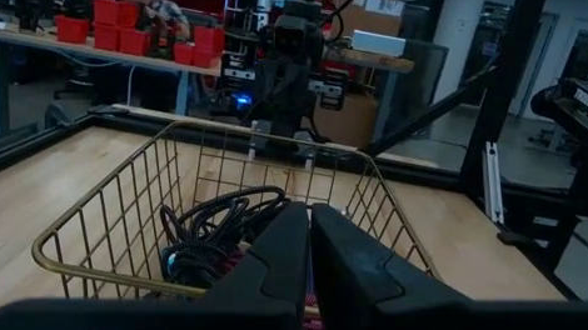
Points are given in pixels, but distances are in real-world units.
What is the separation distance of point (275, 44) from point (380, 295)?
21.72 inches

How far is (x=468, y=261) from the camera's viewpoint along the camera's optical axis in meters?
0.54

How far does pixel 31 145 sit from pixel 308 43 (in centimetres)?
44.0

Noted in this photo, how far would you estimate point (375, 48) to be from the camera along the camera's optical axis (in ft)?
8.77

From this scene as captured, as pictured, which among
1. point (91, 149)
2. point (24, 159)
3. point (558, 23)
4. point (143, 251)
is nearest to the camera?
point (143, 251)

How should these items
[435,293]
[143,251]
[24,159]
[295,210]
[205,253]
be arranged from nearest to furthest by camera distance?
[435,293] → [295,210] → [205,253] → [143,251] → [24,159]

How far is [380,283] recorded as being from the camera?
0.216 ft

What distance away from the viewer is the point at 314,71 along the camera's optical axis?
0.63 metres

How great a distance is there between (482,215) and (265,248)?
0.71 metres

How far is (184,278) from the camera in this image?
1.044ft

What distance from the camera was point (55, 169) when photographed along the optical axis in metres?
0.55

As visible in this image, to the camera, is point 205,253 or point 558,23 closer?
point 205,253

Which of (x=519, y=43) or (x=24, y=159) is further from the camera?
(x=519, y=43)

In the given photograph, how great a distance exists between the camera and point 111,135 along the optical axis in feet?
2.36

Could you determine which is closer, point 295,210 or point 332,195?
point 295,210

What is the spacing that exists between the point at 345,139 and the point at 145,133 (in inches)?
82.74

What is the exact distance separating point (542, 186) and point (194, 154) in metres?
0.71

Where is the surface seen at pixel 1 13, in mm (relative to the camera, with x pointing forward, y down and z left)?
(2472, -974, 1873)

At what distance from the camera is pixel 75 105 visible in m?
3.54

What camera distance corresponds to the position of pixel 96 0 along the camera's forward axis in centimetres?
213.9

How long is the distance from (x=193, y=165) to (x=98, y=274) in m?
0.47

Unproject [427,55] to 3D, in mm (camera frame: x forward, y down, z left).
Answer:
(3307, -891, -1079)

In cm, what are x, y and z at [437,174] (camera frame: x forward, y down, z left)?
(83.0, 1.8, -28.9)
